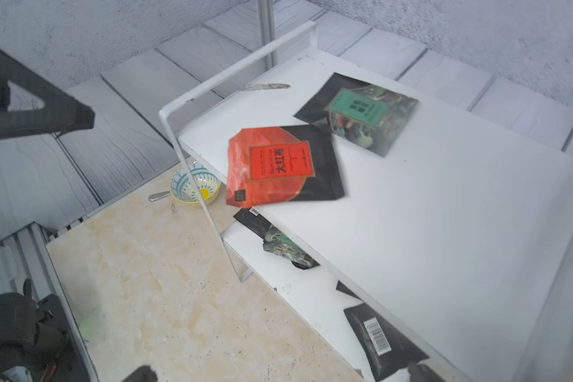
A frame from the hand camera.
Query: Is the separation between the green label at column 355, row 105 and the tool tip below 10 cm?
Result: No
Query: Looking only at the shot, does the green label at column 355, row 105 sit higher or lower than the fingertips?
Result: Higher
